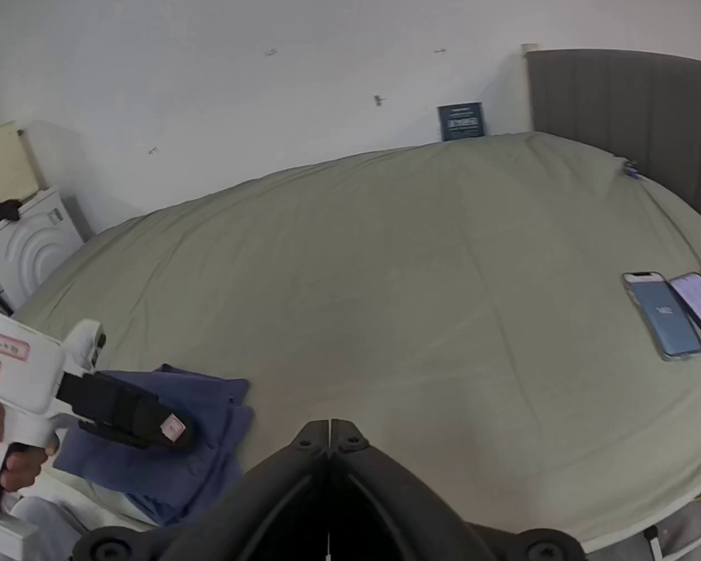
Do you think the spot at column 526, row 286 or the spot at column 207, row 328 is closer to the camera?
Answer:
the spot at column 526, row 286
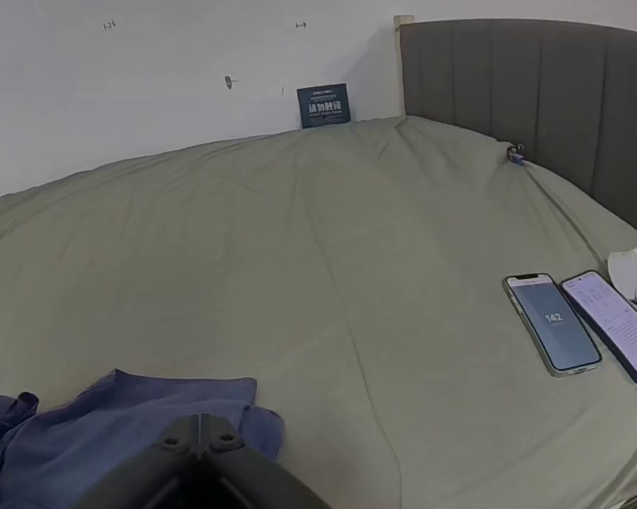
Do you think the spot at column 157, row 298 or the spot at column 12, row 108 is closer to the camera?
Answer:
the spot at column 157, row 298
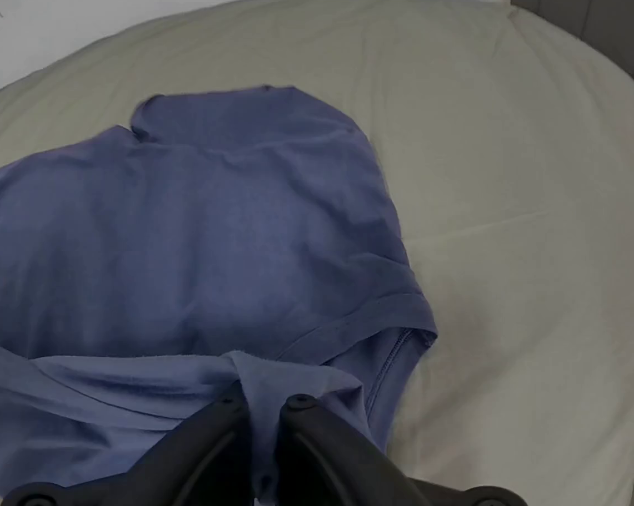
Do you think the spot at column 153, row 408 or the spot at column 184, row 289 is closer to the camera?
Answer:
the spot at column 153, row 408
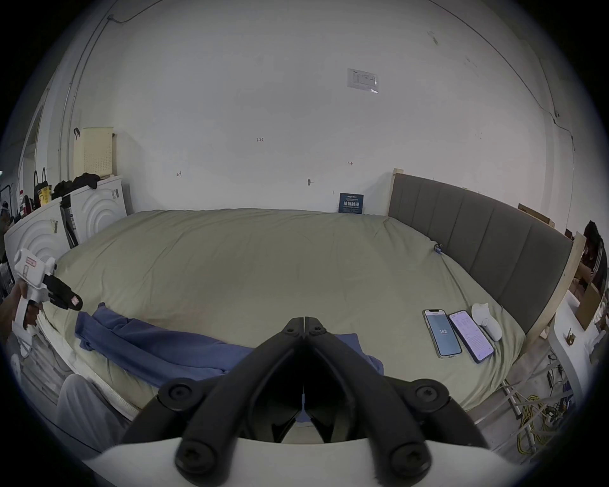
Do you think the spot at column 258, row 158 or the spot at column 461, row 222 is closer to the camera?
Answer:
the spot at column 461, row 222
